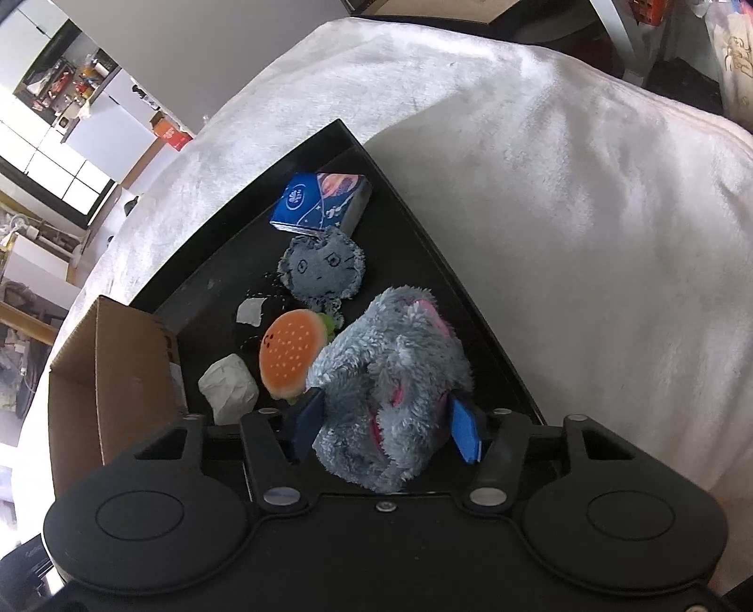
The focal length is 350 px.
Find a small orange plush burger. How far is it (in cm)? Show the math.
Pixel: (290, 353)
Edge pixels: (269, 392), (311, 310)
Span in the image = sqrt((311 - 269)^2 + (392 - 310)^2) = 92 px
Physical span: about 5.4 cm
Depth = focal length * physical span / span in the image = 350 * 5.4 / 92 = 20.5 cm
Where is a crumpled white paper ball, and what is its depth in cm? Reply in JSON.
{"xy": [228, 389], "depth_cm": 20.8}
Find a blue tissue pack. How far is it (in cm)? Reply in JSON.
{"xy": [320, 203], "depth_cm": 23.1}
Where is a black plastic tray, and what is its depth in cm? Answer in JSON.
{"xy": [398, 242], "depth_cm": 21.7}
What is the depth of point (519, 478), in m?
0.066
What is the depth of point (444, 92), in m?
0.258
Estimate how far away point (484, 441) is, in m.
0.091
